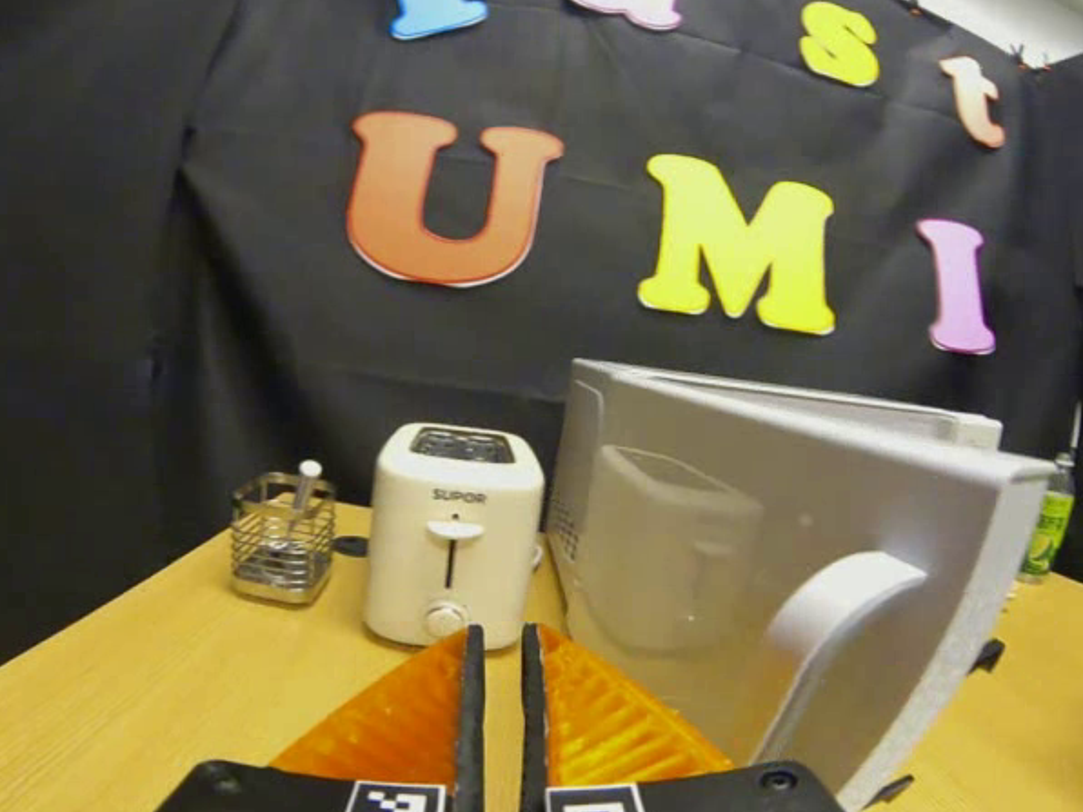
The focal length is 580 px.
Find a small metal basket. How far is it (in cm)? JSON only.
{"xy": [284, 531], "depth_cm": 40.3}
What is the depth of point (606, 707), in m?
0.101
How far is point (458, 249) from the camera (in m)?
0.774
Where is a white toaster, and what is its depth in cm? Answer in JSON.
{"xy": [462, 480], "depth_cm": 37.0}
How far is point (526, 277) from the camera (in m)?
0.787
